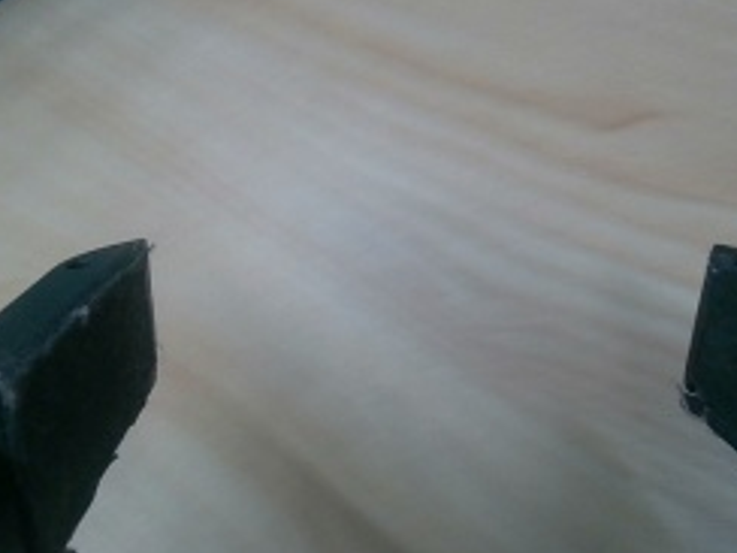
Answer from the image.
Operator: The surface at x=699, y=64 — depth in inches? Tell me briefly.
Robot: Maybe 6.7 inches.
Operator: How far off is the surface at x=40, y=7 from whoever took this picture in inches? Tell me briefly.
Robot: The surface at x=40, y=7 sits about 8.4 inches away.
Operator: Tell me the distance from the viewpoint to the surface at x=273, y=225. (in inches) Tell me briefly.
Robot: I'd estimate 6.1 inches.
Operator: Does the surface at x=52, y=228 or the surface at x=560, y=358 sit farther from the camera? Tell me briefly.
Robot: The surface at x=52, y=228 sits farther back.
